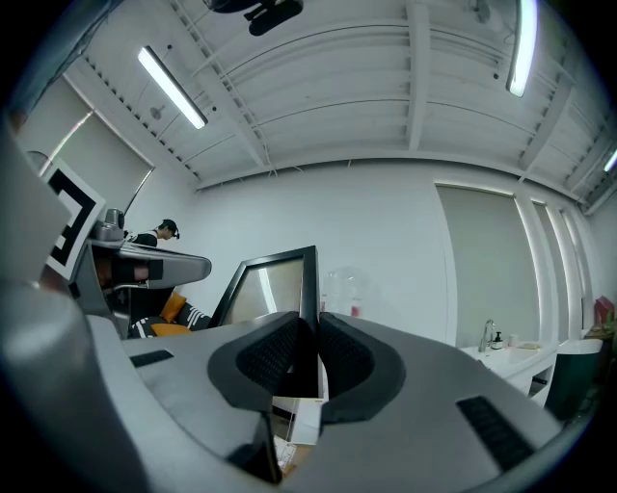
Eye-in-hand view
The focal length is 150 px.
[request] depth from camera for pixel (313, 157)
No need to be exact.
[reply] I'd say 6 feet.
[request] depth from camera for pixel (359, 180)
No need to be exact.
[reply] I'd say 5 feet.
[request] depth from camera for pixel (334, 227)
No need to be exact.
[reply] I'd say 4 feet.
[request] depth from camera for pixel (214, 249)
No need to be exact.
[reply] I'd say 6 feet.
[request] depth from camera for pixel (317, 112)
No need to be exact.
[reply] I'd say 4 feet.
